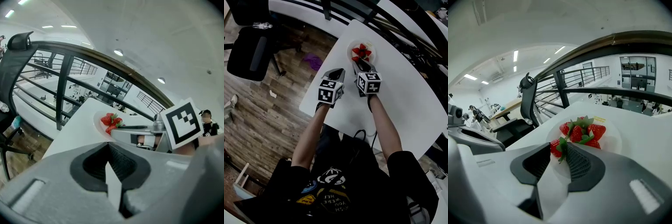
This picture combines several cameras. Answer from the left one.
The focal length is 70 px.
Of the plate at [99, 124] and the surface at [63, 134], which is a longer way from the camera? -> The plate at [99, 124].
From this vantage point, how far off is the surface at [127, 131]? Report lengths in cm. -> ~13.9 cm.
For this photo, is the surface at [123, 131] or the surface at [158, 98] closer to the camera? -> The surface at [123, 131].
How far apart are the surface at [50, 83] and the plate at [99, 124] in real space, point to point? Report lengths in cm. -> ~252.3 cm.
How much distance separates the camera from the surface at [72, 124]? Report lengths in cm. -> ~16.5 cm.
Determine the distance from the surface at [72, 124] to the surface at [123, 131]. Report lengths in cm. -> ~13.9 cm.
